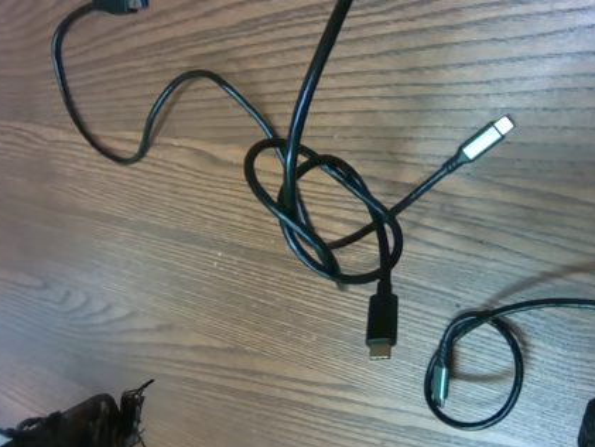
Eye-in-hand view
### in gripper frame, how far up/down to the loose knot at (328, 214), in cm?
down: 3.1 centimetres

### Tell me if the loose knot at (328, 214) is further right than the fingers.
nope

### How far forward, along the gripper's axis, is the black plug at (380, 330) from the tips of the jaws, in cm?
8.2 centimetres

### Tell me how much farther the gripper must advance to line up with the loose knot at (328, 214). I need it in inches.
8.3 inches

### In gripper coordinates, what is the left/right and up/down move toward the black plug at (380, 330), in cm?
right: 0.8 centimetres; down: 3.3 centimetres

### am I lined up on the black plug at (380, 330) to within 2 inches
yep

